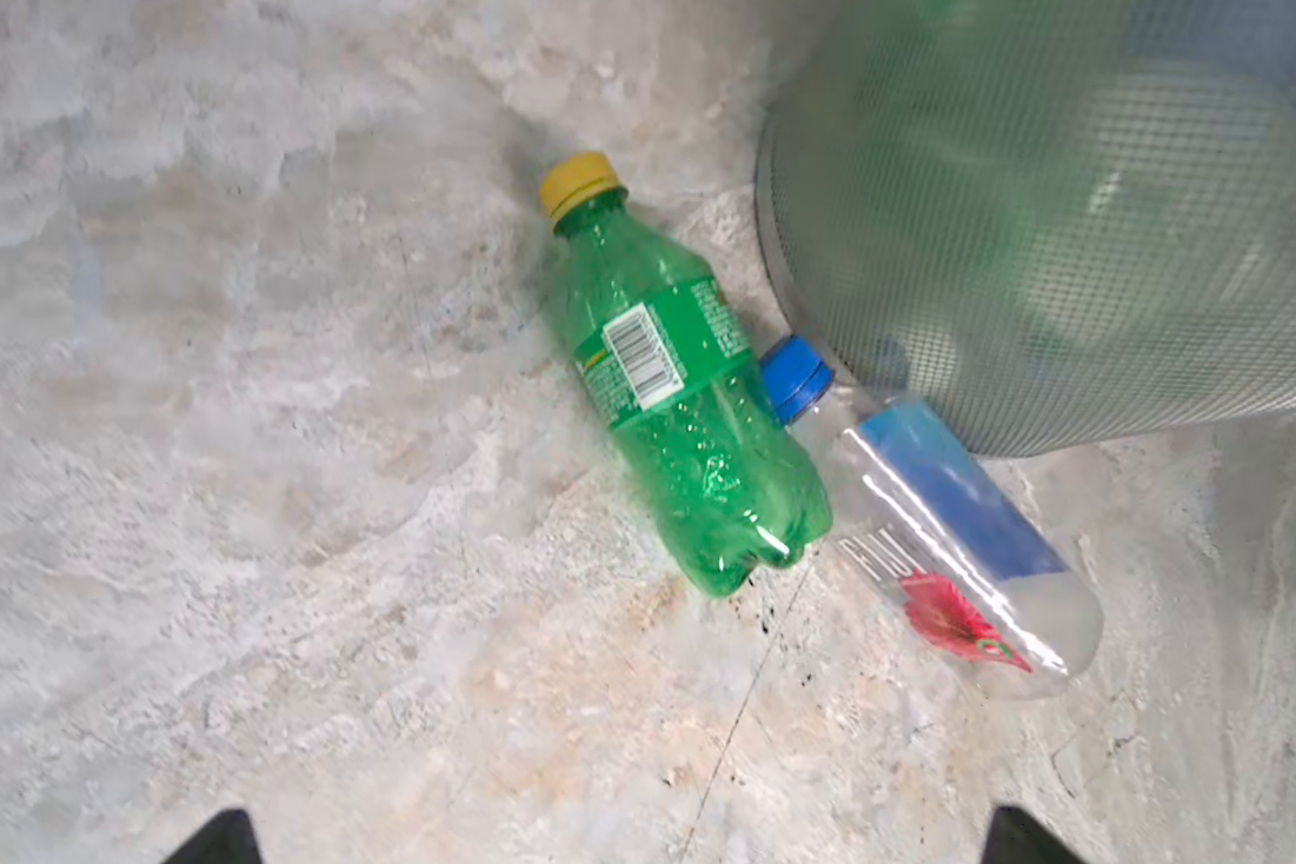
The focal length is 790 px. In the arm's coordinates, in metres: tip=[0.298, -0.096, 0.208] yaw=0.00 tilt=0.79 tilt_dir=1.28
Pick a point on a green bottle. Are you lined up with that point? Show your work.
Green bottle: pixel (670, 380)
Spot straight below the gripper: (452, 706)
Gap right in the picture ≈ 0.062 m
Gap up in the picture ≈ 0.099 m
Picture right, in the arm's axes = (cos(yaw), sin(yaw)) = (cos(0.00), sin(0.00)) = (1.000, 0.000)
Picture up, in the arm's axes = (-sin(yaw), cos(yaw)) = (0.000, 1.000)
Move = gap right · picture right + gap up · picture up = 0.062 · (1.000, 0.000) + 0.099 · (0.000, 1.000) = (0.062, 0.099) m
Target = tip + move = (0.298, -0.096) + (0.062, 0.099) = (0.360, 0.003) m
Distance to move = √(0.062² + 0.099²) = 0.117 m
Lined up (within 0.02 m)? 0.117 ≥ 0.02, so no
